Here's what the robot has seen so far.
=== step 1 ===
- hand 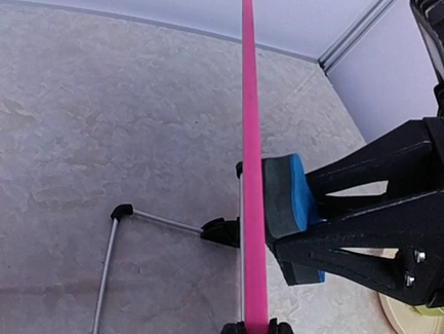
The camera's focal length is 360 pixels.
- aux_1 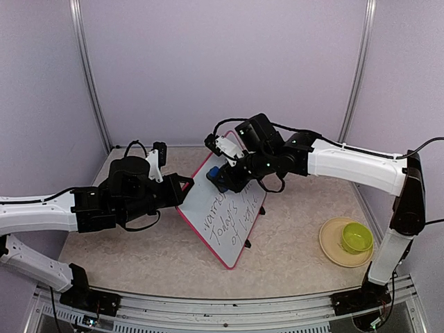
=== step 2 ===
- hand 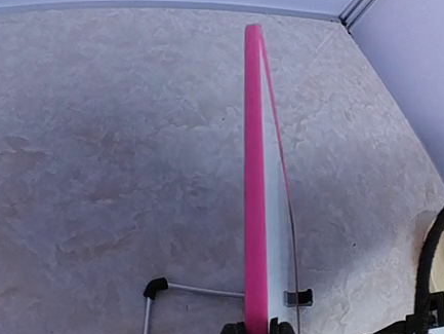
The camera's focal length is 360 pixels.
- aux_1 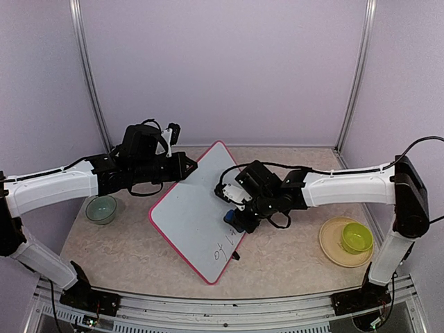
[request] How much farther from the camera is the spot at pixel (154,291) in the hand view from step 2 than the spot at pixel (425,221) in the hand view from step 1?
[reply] 19.3 cm
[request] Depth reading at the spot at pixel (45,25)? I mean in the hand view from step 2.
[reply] 40.8 cm
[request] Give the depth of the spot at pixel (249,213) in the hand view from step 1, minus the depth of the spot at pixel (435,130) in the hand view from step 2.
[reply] -56.8 cm
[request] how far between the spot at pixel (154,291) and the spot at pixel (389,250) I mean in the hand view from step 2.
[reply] 32.8 cm
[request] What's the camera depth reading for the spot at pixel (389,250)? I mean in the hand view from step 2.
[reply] 46.0 cm
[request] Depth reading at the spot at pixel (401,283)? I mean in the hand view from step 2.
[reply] 44.0 cm
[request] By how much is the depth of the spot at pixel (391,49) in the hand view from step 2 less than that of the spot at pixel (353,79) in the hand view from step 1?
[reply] 11.9 cm
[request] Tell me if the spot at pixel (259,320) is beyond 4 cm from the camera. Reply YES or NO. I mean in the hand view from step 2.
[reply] YES
